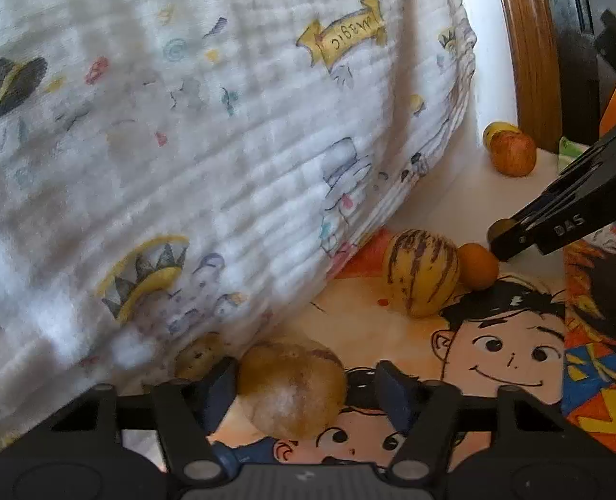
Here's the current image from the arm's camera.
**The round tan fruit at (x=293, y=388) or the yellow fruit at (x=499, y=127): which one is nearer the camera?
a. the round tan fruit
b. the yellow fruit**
a

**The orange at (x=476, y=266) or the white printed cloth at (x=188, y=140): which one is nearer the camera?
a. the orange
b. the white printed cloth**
b

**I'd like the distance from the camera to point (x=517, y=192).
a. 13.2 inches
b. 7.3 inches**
a

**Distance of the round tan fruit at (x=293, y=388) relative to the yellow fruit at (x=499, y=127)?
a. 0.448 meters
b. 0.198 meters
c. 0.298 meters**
a

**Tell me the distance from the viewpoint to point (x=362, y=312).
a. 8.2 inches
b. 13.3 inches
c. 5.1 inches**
a

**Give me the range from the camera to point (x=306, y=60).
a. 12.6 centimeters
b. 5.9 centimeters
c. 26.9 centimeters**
a

